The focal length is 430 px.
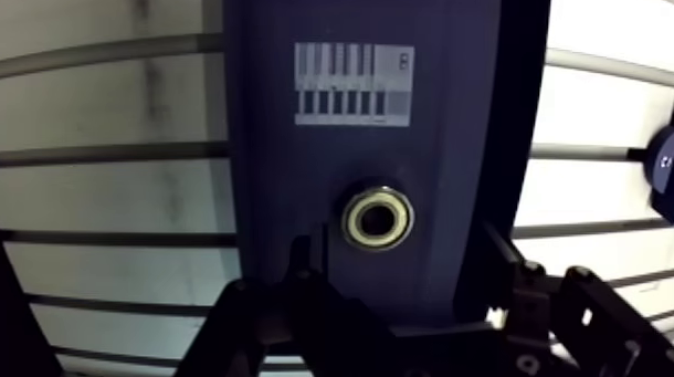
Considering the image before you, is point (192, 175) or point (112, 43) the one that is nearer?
point (112, 43)

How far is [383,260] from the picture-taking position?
0.718ft

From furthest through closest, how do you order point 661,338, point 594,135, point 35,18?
1. point 594,135
2. point 35,18
3. point 661,338

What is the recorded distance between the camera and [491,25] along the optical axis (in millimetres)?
169

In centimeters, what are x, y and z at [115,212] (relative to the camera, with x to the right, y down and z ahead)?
(-11.6, 1.3, 20.1)

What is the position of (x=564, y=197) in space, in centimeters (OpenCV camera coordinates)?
(13.1, 0.5, 21.9)

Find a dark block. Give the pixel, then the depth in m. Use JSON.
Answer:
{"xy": [435, 114], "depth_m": 0.185}

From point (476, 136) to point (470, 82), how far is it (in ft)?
0.087

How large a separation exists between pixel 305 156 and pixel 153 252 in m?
0.102

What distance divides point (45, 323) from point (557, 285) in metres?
0.304

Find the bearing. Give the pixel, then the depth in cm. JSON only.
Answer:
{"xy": [378, 218], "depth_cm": 20.2}

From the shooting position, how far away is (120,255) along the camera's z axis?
21.3 centimetres

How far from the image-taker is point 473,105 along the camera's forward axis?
185 millimetres

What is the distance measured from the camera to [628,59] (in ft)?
0.602

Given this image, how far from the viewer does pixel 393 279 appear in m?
0.225

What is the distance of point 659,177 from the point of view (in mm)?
209

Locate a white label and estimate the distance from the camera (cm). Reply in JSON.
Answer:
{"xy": [354, 84], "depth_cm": 17.7}

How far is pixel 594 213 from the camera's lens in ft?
0.742

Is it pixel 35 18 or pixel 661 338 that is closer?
pixel 661 338

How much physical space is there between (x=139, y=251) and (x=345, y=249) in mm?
112
